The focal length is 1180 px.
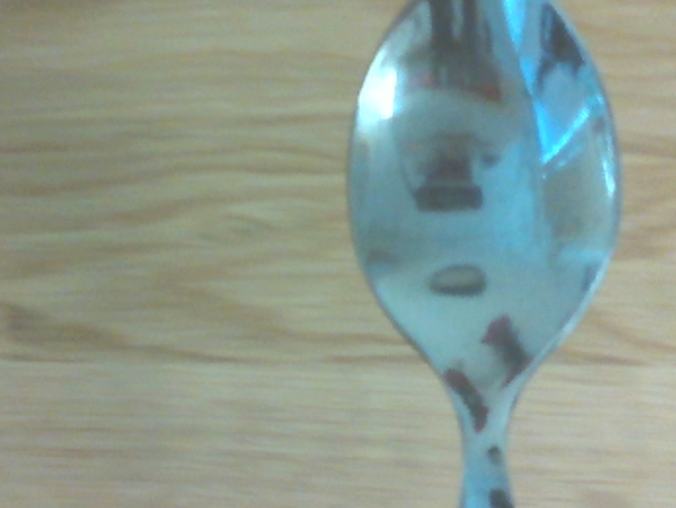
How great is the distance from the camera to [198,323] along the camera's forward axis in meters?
0.255

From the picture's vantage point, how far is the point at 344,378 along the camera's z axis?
25.8 centimetres

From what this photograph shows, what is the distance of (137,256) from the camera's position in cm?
25.4

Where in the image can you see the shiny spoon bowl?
(483,198)

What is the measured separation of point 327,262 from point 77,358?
0.058m

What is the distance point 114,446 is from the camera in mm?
253

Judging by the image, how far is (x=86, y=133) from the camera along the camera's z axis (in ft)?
0.831

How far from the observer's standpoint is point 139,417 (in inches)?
9.98

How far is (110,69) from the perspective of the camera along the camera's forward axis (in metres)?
0.253

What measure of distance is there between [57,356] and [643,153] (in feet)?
0.438

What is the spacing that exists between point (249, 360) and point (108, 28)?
7.8 centimetres

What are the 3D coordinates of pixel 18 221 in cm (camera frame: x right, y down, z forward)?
(-6.9, -0.7, 25.2)

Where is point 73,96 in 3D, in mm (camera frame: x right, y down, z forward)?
(-57, -34, 253)

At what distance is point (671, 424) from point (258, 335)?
9.0cm

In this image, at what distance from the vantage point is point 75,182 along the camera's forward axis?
25.3cm
